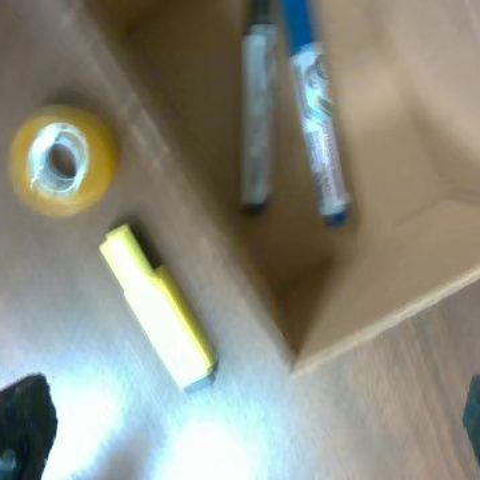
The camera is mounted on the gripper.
The lateral shift required before the jaws line up with the yellow highlighter located at <154, 298> is 0.070 m left.
To face the blue marker located at <311, 80> head-on, the hand should translate 0.027 m right and 0.050 m up.
For the fingertips to be even with the blue marker located at <311, 80>, the arm must advance 0.201 m.
